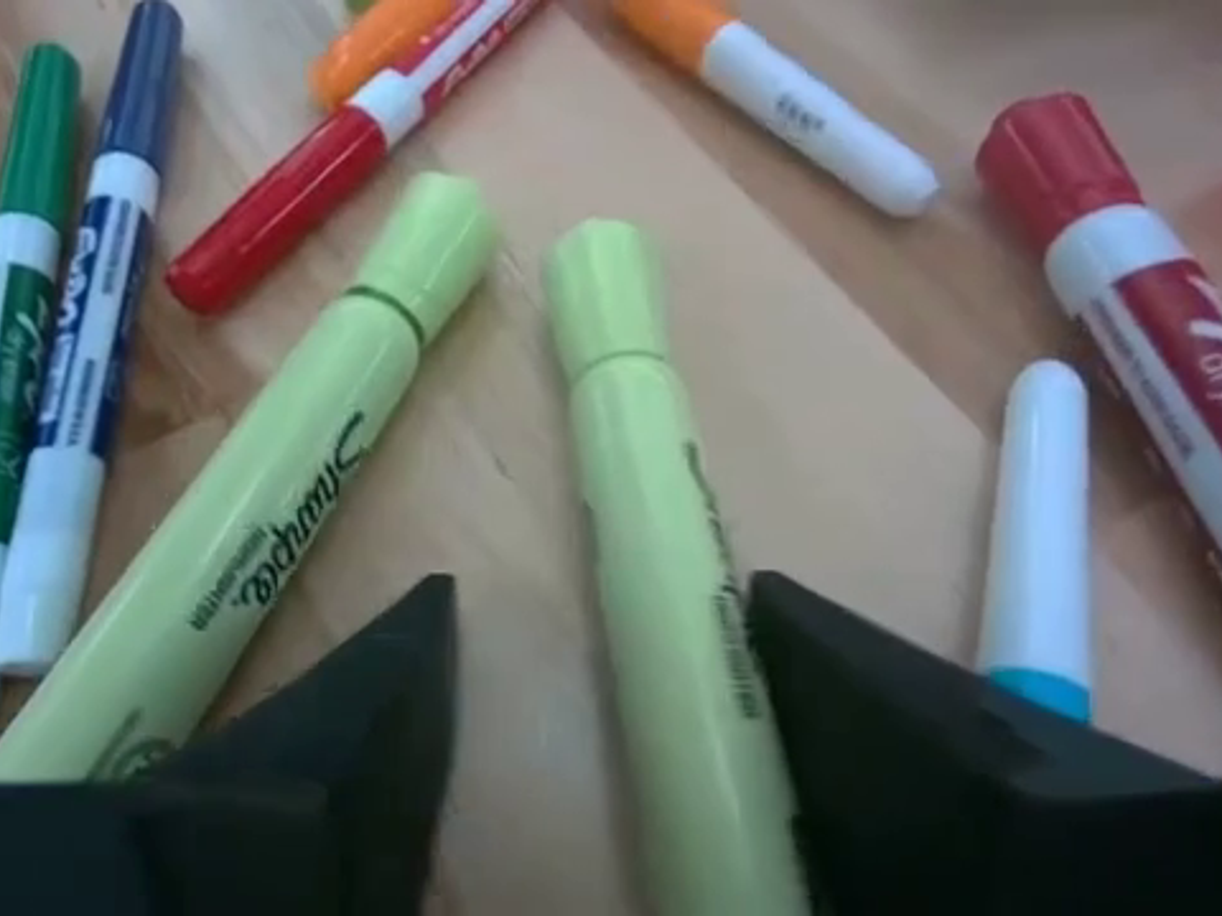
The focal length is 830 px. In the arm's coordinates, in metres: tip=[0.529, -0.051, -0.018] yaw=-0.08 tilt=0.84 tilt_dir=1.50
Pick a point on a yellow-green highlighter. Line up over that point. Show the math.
Yellow-green highlighter: at (663, 586)
Where the gripper would land: (604, 601)
Gap right in the image ≈ 0.004 m
Gap up in the image ≈ -0.005 m
Image right, in the arm's axes = (cos(yaw), sin(yaw)) = (cos(-0.08), sin(-0.08)) = (0.997, -0.080)
Image up, in the arm's axes = (-sin(yaw), cos(yaw)) = (0.080, 0.997)
Move = gap right × image right + gap up × image up = 0.004 × (0.997, -0.080) + (-0.005) × (0.080, 0.997) = (0.004, -0.005) m
New position = tip + move = (0.529, -0.051) + (0.004, -0.005) = (0.533, -0.056) m
Distance to move = √(0.004² + (-0.005)²) = 0.006 m
Lined up before the move (within 0.02 m)? 0.006 < 0.02, so yes
